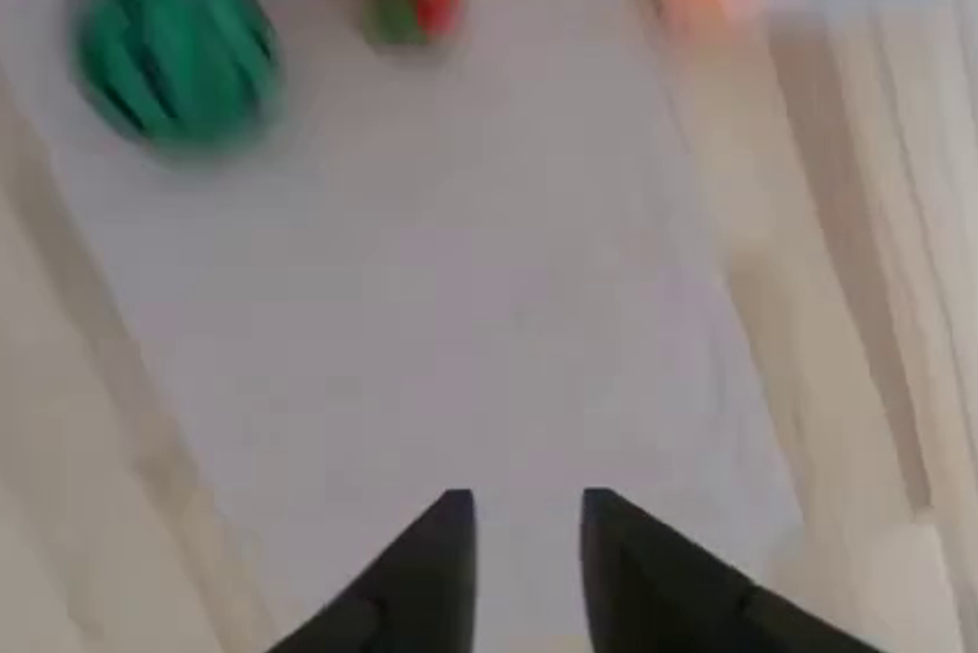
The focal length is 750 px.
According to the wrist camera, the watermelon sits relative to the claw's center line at 0.07 m up.
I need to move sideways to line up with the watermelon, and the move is 0.09 m to the left.
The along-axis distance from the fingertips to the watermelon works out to 0.14 m.
